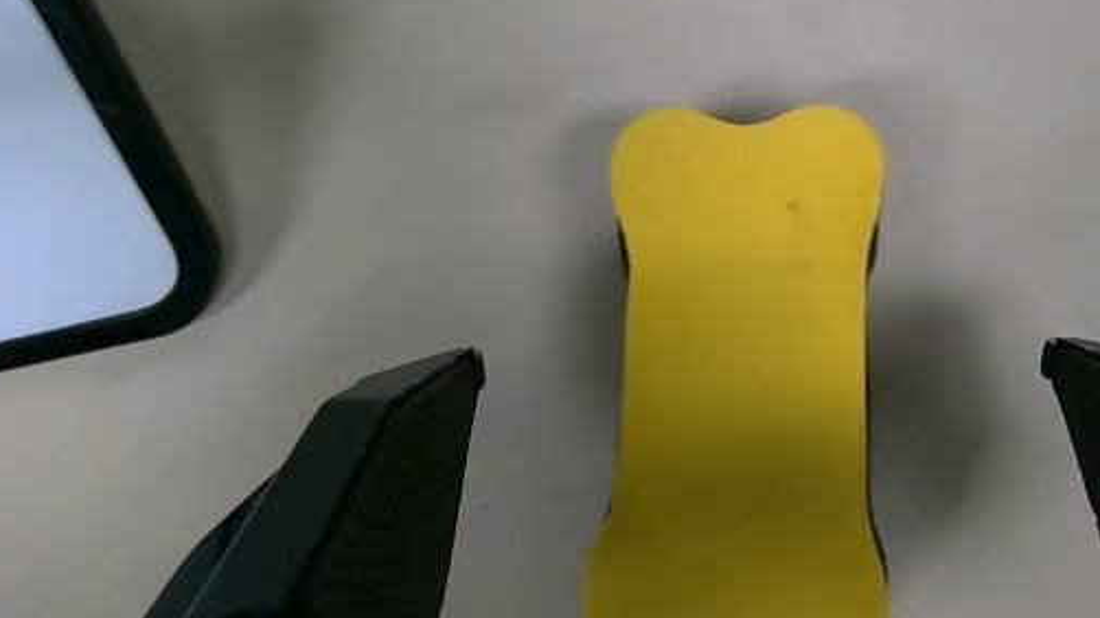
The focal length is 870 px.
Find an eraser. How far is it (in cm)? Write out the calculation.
Pixel: (748, 399)
Edge pixels: (622, 403), (866, 400)
Apparent size = sqrt((866 - 622)^2 + (403 - 400)^2) = 244 px
Actual size: about 2.9 cm
Distance from the camera = focal length * actual size / apparent size = 870 * 2.9 / 244 = 10.3 cm
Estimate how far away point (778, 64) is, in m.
0.123
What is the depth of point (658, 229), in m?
0.107
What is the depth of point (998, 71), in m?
0.122
